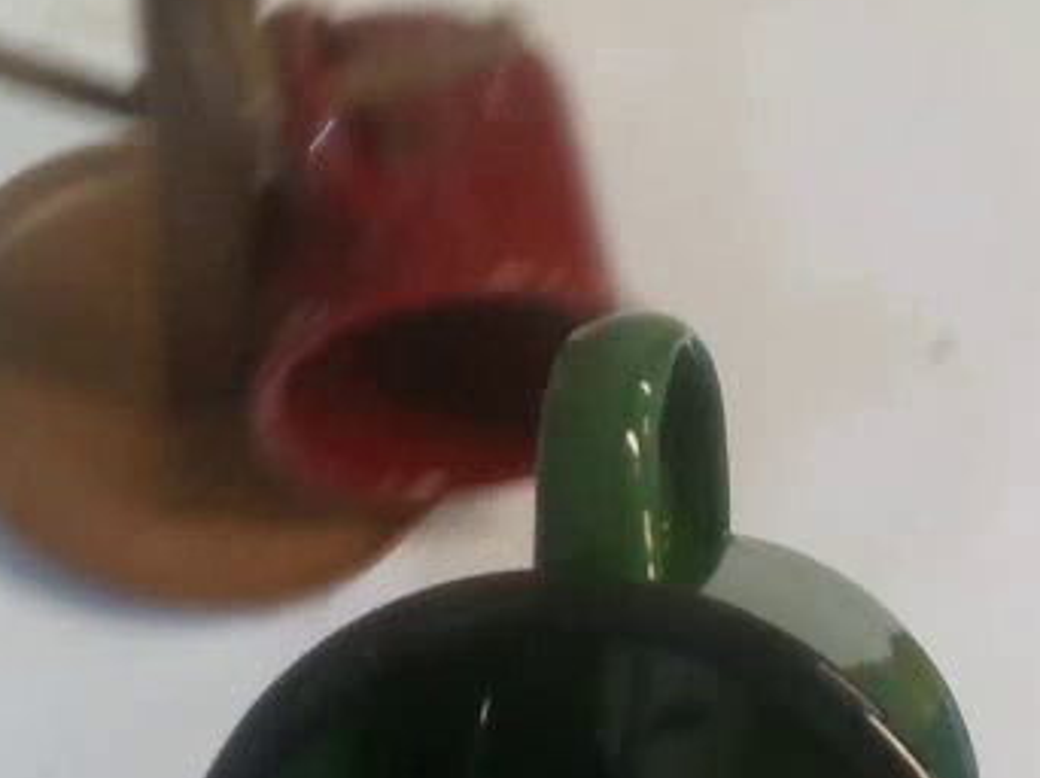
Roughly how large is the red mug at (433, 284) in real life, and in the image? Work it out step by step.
Actual size ≈ 12.1 cm
Edges: (424, 504), (445, 12)
Size in pixels = √((445 - 424)² + (504 - 12)²) = 492 px
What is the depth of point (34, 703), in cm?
48.0
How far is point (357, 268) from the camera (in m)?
0.400
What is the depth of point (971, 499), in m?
0.565
